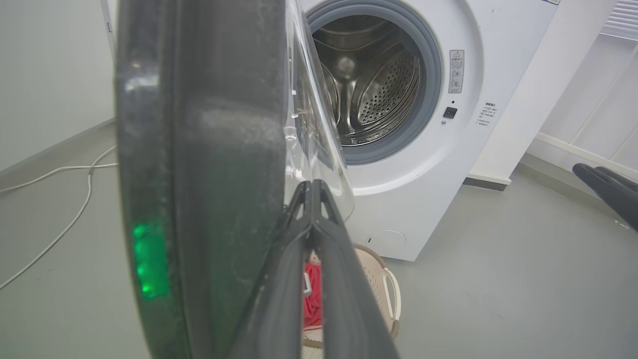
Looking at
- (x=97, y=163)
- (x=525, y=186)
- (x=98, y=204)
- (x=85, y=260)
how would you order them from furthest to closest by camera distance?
(x=525, y=186)
(x=97, y=163)
(x=98, y=204)
(x=85, y=260)

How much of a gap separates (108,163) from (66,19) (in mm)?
531

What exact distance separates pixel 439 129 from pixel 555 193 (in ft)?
4.517

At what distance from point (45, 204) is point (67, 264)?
0.305m

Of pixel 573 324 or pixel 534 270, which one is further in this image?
pixel 534 270

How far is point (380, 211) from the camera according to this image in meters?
0.653

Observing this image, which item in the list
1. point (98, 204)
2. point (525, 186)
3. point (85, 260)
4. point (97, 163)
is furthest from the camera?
point (525, 186)

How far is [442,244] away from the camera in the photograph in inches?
34.88

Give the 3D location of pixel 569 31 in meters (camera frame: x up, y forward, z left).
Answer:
(0.557, 0.900, -1.004)

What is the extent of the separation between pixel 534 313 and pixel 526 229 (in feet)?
1.513

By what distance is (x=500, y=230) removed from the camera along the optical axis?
3.275 ft

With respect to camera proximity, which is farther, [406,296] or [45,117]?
[45,117]

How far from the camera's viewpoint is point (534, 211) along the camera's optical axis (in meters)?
1.154

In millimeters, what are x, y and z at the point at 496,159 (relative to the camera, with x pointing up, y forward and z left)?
(63, 1203, -899)

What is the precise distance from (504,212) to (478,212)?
0.511ft

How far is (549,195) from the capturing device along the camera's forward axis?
131.7cm

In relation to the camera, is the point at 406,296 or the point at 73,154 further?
the point at 73,154

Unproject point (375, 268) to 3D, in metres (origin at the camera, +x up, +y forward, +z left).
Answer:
(-0.231, 0.584, -0.138)

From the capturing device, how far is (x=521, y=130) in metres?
1.123

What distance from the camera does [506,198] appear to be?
1216 millimetres

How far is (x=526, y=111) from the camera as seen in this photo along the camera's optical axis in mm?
1077

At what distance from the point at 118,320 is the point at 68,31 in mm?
987

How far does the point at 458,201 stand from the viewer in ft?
3.694
